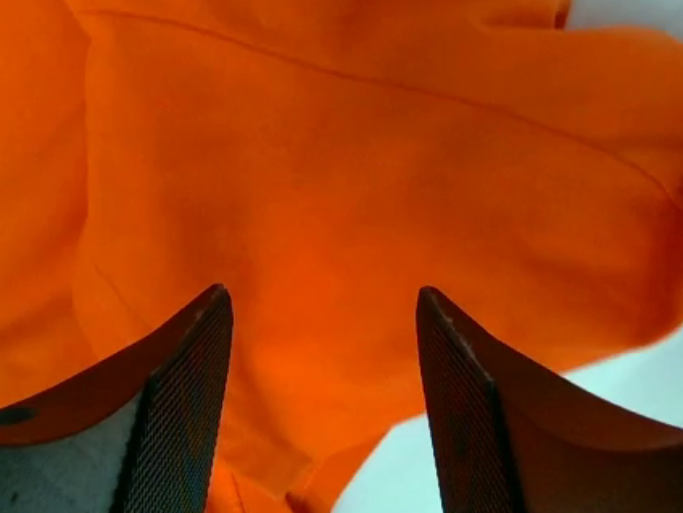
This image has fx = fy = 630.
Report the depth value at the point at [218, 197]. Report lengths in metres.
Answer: around 0.197 metres
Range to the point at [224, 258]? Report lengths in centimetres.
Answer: around 20.4 centimetres
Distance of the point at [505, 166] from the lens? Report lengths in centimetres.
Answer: around 18.9 centimetres
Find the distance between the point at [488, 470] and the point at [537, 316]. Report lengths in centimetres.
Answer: around 12.4 centimetres
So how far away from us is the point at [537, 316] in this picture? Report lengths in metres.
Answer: around 0.199 metres
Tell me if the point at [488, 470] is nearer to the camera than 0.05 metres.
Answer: nope
